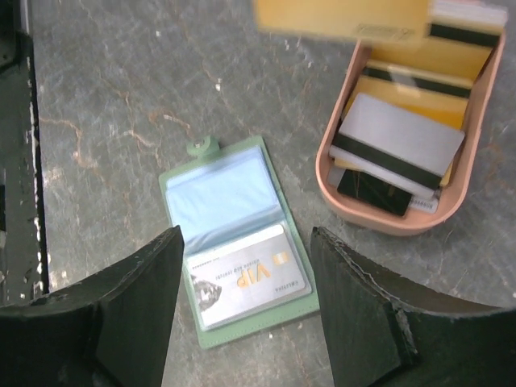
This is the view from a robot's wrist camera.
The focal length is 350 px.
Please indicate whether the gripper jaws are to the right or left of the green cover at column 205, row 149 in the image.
right

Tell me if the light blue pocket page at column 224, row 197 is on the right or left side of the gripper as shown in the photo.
left

